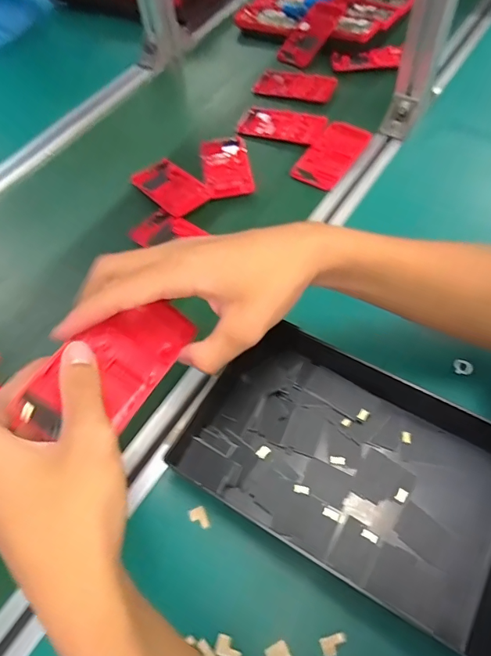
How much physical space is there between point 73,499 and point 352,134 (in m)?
0.578

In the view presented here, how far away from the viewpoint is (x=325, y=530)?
35.0 centimetres

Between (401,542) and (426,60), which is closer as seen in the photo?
(401,542)

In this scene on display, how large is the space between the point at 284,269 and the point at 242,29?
0.707 m

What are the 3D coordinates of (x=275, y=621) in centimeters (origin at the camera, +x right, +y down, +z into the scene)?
(2.3, 22.1, 33.2)

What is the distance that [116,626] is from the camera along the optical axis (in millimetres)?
200

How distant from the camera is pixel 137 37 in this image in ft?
2.685

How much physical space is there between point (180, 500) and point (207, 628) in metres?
0.095

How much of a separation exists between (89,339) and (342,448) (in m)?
0.231

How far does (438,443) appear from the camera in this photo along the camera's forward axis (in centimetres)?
38.3

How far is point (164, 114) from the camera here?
2.626 ft

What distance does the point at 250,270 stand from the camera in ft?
0.927

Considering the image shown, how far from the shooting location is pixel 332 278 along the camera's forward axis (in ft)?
1.019

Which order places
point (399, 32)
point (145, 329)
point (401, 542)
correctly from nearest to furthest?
1. point (145, 329)
2. point (401, 542)
3. point (399, 32)

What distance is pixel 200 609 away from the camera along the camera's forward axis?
339 millimetres

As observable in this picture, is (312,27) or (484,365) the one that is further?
(312,27)

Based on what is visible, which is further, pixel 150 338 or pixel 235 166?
pixel 235 166

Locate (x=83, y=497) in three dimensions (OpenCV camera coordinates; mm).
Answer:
(-80, 83, 216)

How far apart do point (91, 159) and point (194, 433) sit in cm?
64.5

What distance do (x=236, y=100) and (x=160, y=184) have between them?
34.6 centimetres

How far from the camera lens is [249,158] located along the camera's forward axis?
60.9 centimetres

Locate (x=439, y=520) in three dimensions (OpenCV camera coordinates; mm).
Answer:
(153, 152, 348)

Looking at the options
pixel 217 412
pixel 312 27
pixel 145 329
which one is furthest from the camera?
pixel 312 27
